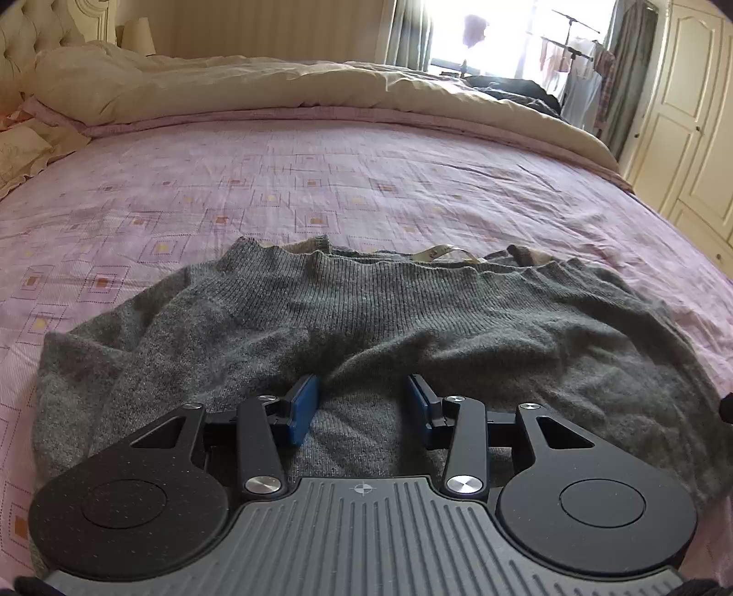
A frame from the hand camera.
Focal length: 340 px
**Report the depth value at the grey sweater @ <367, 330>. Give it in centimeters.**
16.7 centimeters

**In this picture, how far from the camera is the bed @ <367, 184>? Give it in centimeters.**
34.1 centimeters

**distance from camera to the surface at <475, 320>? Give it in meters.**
0.180 meters

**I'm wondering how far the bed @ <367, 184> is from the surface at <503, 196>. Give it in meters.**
0.179 meters

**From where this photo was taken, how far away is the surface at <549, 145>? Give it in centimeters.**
69.8 centimeters

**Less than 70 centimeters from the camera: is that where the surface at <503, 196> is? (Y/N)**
Y

